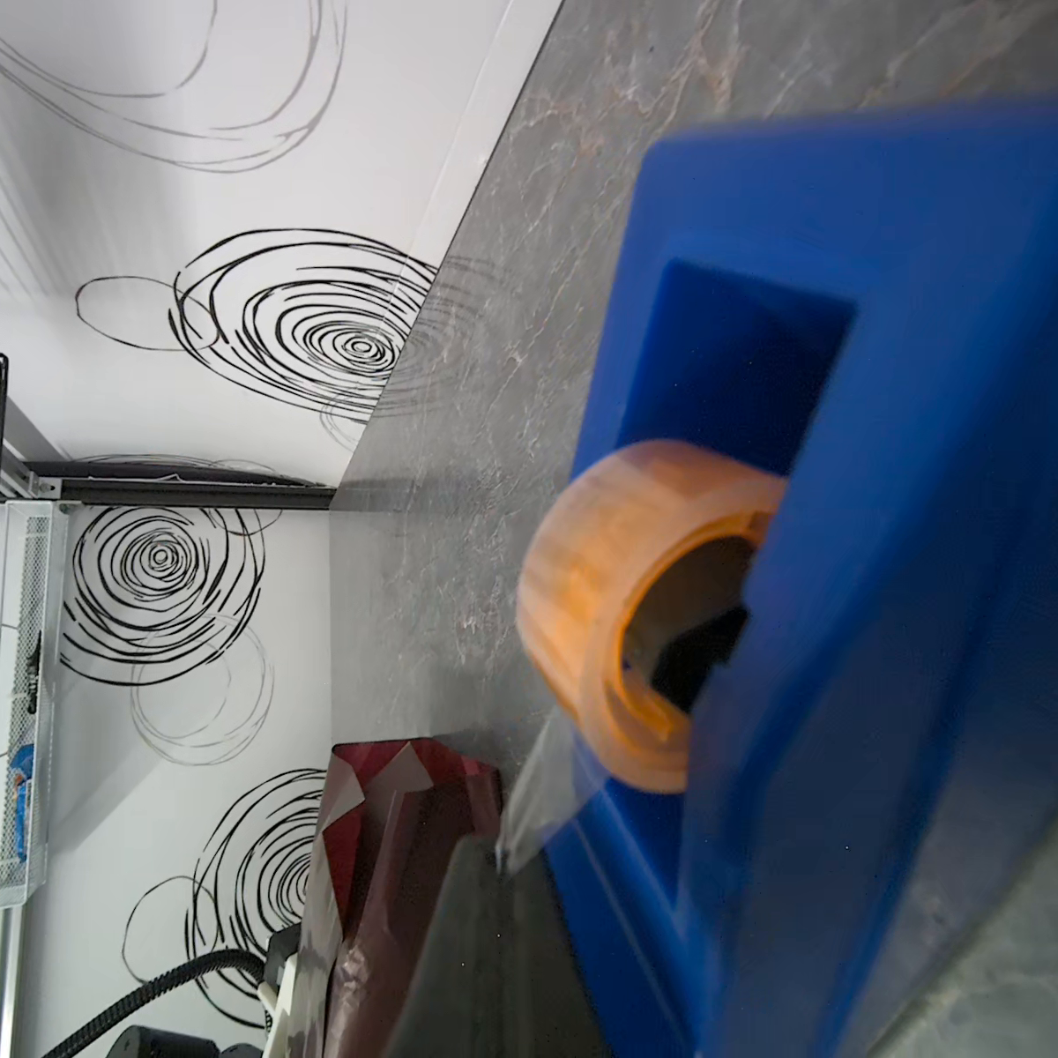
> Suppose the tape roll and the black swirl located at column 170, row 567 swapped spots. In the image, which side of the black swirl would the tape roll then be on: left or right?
left
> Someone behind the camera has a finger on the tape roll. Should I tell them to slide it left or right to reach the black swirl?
left
